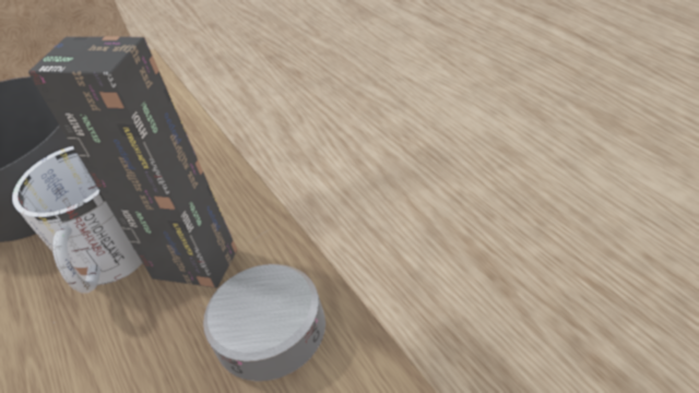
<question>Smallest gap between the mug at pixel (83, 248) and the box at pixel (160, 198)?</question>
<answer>approx. 13 mm</answer>
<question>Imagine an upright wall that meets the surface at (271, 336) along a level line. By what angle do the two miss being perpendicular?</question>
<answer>approx. 0 degrees</answer>
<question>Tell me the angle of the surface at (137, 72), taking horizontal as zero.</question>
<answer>approx. 90 degrees</answer>
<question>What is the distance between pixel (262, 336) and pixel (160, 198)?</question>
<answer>approx. 124 mm</answer>
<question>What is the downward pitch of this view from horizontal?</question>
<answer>approx. 43 degrees</answer>
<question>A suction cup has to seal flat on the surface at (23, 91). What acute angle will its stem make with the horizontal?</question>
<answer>approx. 10 degrees</answer>
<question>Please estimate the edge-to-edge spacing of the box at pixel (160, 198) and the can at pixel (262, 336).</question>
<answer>approx. 28 mm</answer>
